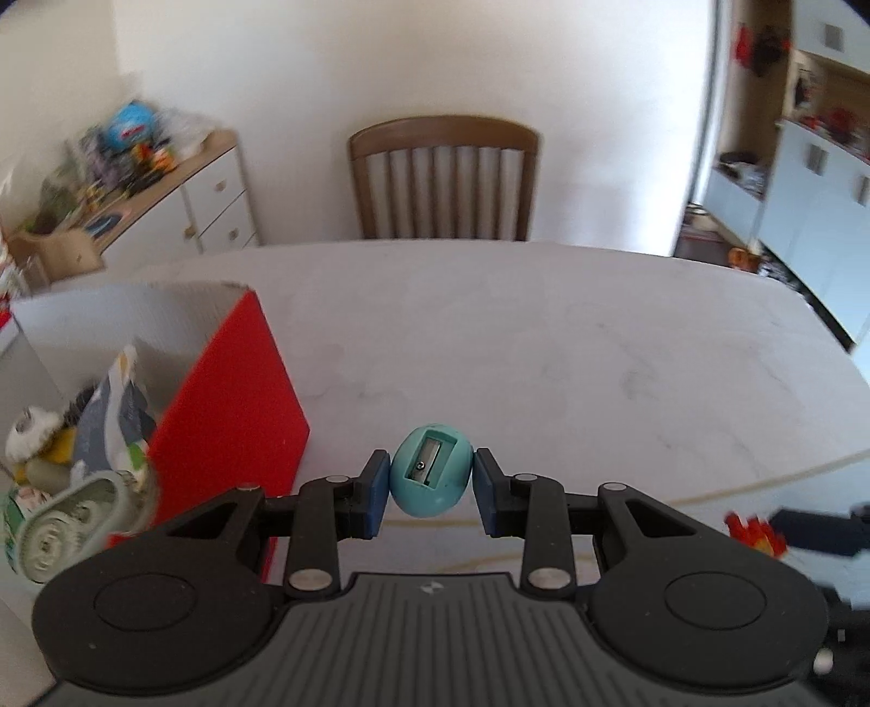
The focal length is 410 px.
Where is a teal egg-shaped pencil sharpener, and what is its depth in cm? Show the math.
Position in the image: (430, 470)
Edge pixels: (418, 517), (442, 424)
Span in the image = √((442 − 418)² + (517 − 424)²) = 96 px
Real span ≈ 3.6 cm
Depth = focal length × real span ÷ span in the image = 410 × 3.6 ÷ 96 = 15.4 cm
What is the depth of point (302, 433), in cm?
23.1
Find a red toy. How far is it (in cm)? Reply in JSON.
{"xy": [756, 533], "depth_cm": 11.5}
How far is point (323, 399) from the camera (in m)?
0.266
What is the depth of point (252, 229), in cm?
103.0
